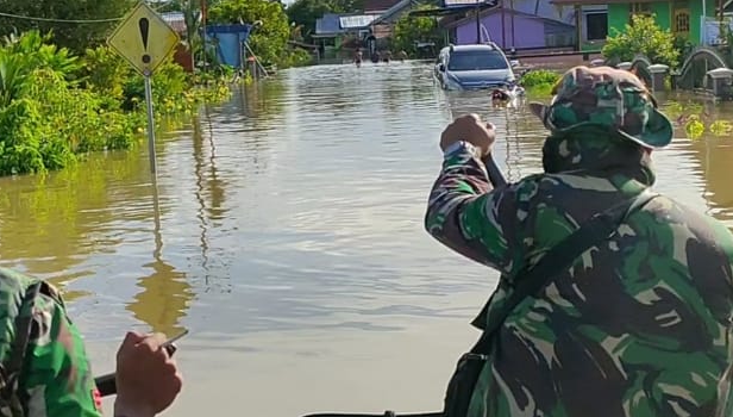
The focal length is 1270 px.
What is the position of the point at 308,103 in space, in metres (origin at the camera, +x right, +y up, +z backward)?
(-1.61, 2.92, -35.22)

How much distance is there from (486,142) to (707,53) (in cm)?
2598

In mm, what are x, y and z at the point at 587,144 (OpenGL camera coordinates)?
(528, 153, -3079)

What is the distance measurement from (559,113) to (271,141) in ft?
67.2

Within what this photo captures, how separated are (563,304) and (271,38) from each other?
68665mm

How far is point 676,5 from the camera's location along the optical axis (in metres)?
46.8

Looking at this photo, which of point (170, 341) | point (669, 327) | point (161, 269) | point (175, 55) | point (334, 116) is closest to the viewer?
point (170, 341)

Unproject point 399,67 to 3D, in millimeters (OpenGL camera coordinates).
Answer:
(1562, 6807, -61512)

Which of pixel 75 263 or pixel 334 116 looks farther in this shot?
pixel 334 116

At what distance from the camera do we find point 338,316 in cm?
875

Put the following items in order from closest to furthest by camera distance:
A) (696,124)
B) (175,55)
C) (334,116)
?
(696,124) < (334,116) < (175,55)

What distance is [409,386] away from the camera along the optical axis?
7.15 meters

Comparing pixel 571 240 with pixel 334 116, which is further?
pixel 334 116

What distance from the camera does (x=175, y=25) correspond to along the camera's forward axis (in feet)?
221

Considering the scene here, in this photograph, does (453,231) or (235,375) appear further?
(235,375)

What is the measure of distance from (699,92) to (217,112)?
1298 cm

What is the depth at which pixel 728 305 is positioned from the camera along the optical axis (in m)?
2.97

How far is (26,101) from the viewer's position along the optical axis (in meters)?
19.5

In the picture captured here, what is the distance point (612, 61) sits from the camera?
33.8 m

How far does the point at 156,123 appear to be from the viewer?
96.7 feet

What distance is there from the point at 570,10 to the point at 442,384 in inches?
2278

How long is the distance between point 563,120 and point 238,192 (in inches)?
508

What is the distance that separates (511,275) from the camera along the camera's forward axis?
3.14m
